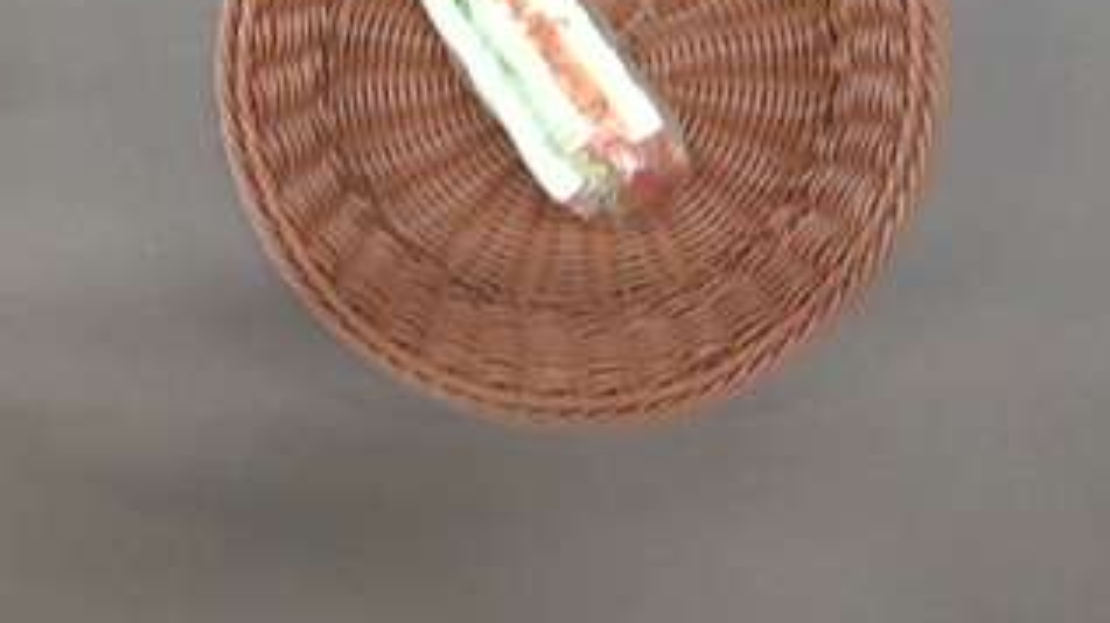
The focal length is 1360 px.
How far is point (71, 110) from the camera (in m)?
0.612
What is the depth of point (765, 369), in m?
0.569
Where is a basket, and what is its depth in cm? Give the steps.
Pixel: (330, 183)
Edge pixels: (218, 59), (947, 59)
Size in the image = 947 - 218 = 729 px
True size ≈ 29.2 cm
Distance = focal length × true size / size in the image = 1360 × 29.2 / 729 = 54.5 cm
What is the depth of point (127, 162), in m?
0.616
